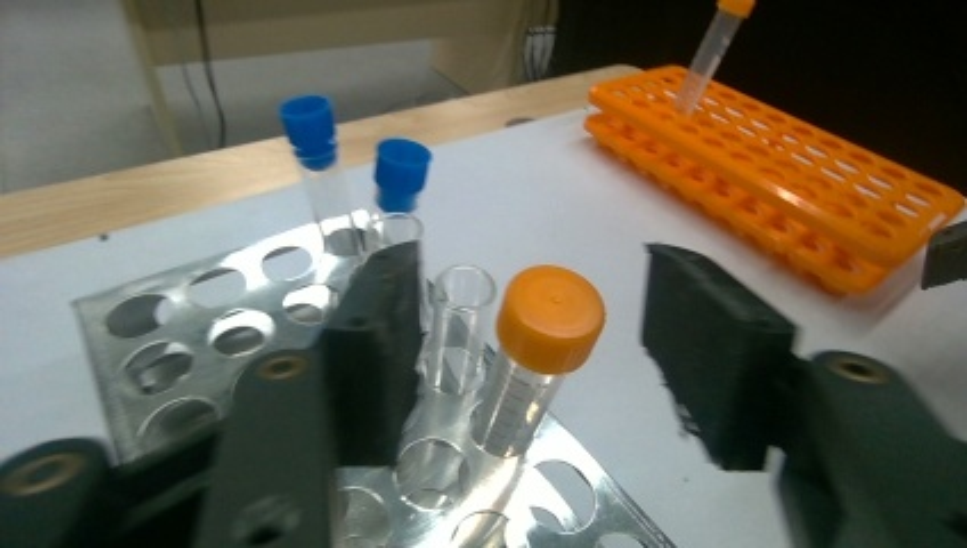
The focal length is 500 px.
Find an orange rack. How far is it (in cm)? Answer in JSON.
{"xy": [831, 206], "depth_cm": 30.4}
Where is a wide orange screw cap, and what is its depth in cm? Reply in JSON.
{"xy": [553, 309], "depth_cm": 9.7}
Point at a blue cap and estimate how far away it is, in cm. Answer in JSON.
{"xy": [404, 156], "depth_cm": 14.3}
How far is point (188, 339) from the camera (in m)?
0.147
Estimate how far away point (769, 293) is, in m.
0.307
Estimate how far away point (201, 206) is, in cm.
33.8
